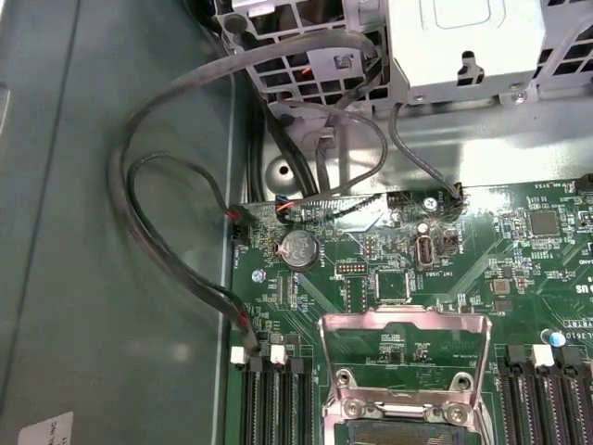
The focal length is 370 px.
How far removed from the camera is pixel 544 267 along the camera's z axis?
0.555ft

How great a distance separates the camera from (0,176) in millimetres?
98

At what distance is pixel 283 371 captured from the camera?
0.173 m

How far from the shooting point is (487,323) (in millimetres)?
166

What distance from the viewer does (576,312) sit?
162mm

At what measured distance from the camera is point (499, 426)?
0.503 feet

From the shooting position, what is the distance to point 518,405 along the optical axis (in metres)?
0.153

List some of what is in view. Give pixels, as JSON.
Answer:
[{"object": "coin battery", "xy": [299, 248]}, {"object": "metal drive cage", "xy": [464, 45]}, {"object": "cpu cover", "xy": [406, 322]}]

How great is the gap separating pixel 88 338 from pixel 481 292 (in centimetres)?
16.3

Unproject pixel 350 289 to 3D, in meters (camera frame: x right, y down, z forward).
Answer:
(0.026, 0.030, 0.181)

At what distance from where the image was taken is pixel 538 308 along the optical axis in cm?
16.5

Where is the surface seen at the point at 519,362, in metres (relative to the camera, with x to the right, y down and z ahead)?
(0.096, 0.058, 0.156)
